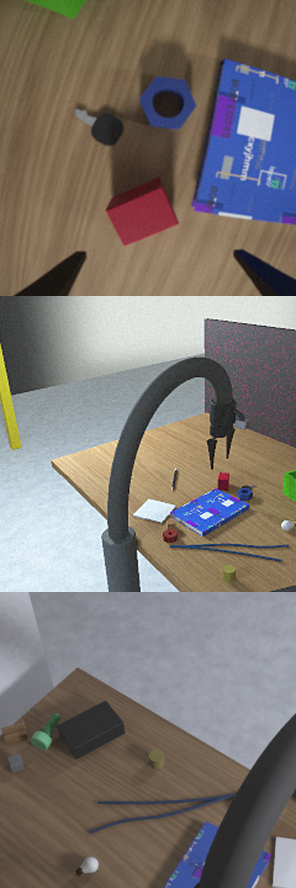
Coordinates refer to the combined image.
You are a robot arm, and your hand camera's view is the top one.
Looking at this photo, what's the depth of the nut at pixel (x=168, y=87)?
Close to 19.5 centimetres.
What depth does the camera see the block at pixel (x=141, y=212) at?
Looks like 17.7 centimetres.
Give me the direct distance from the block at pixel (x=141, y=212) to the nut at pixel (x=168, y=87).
About 9.7 centimetres, straight-line.
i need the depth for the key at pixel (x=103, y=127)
The camera is 20.9 centimetres from the key at pixel (x=103, y=127).
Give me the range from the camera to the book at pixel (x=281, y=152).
Somewhere near 20.1 centimetres.
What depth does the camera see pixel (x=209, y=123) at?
That's 21.3 centimetres.
